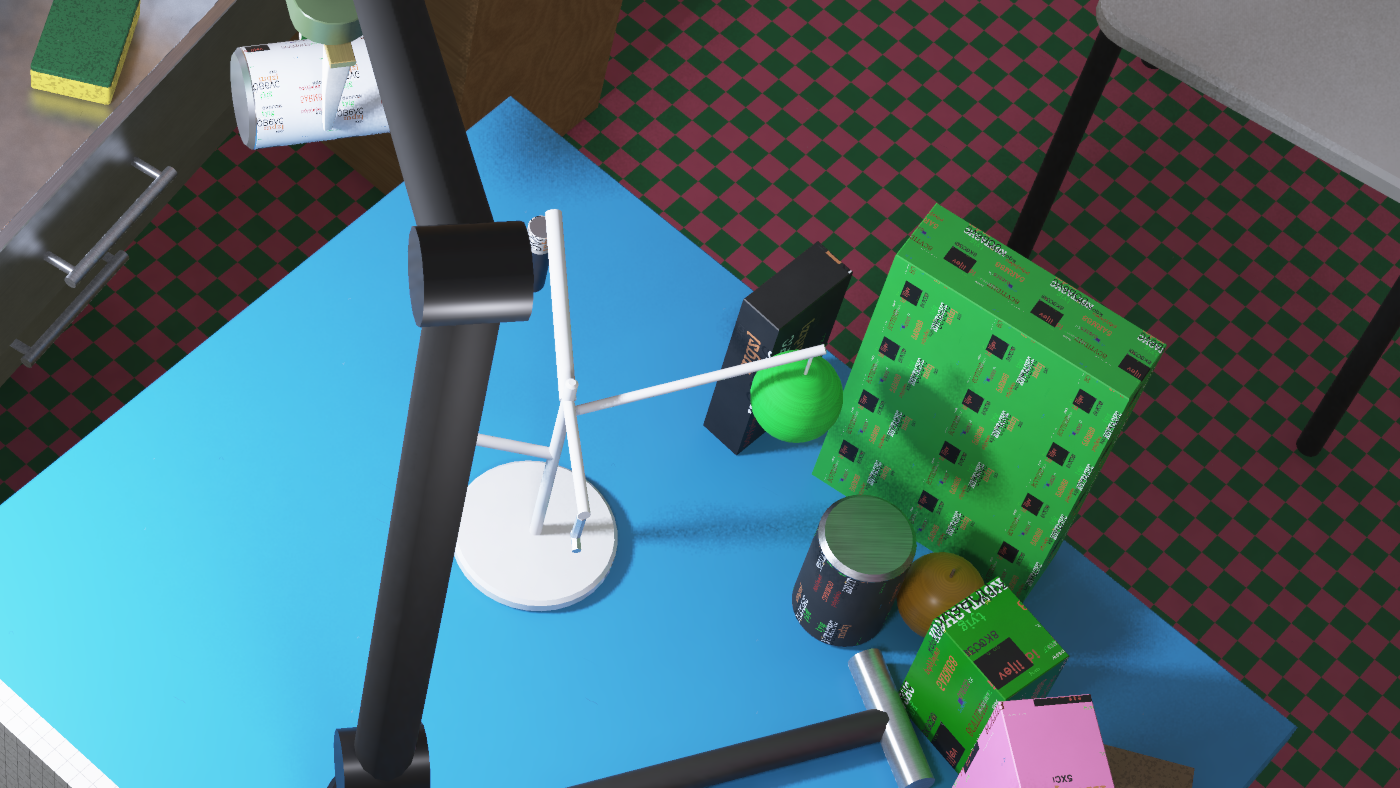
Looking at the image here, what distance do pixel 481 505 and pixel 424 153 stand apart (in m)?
0.678

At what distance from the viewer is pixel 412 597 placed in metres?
1.936

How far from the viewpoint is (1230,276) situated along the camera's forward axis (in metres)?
3.572

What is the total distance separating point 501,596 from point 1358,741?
1257mm

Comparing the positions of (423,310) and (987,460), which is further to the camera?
(987,460)

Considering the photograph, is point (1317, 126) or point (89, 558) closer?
point (89, 558)

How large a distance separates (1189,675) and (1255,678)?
891mm

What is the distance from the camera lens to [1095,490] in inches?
133.29

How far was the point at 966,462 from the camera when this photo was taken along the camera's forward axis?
7.685 feet

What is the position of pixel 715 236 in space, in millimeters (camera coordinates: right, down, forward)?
(17, -173, 3481)

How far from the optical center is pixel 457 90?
3.203m

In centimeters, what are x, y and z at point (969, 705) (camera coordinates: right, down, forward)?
(19.5, 22.5, 228.5)

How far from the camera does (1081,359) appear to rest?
86.46 inches

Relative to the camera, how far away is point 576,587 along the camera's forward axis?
7.756 feet

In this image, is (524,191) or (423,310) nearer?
(423,310)

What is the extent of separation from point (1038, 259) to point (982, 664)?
4.408 feet

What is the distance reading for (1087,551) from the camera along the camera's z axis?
3.343 metres
